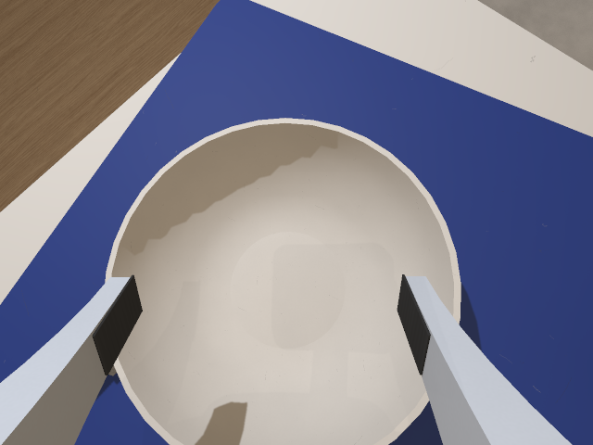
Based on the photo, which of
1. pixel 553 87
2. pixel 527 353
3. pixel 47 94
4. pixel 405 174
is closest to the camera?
pixel 405 174

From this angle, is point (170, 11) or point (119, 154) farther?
point (170, 11)

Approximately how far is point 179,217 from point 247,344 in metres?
0.08

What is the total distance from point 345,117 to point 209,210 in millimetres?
109

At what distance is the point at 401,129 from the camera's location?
0.813ft

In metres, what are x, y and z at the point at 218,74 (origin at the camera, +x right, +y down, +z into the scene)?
(-0.056, -0.106, 0.272)

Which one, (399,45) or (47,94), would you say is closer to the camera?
(399,45)

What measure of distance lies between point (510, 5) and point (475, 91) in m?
0.42

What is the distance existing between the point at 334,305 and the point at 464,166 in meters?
0.12

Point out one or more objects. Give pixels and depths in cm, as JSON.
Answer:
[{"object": "bowl", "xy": [279, 288], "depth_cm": 22.3}]

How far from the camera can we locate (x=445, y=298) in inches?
6.86

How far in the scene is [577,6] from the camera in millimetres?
485

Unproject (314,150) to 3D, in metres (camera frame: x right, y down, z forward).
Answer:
(0.010, -0.040, 0.211)

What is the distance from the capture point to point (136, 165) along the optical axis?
0.26 metres

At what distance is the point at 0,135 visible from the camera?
1.04 m

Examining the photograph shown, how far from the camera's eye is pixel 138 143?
0.26 meters

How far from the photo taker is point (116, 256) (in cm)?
18.7

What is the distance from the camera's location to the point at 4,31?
114.0cm
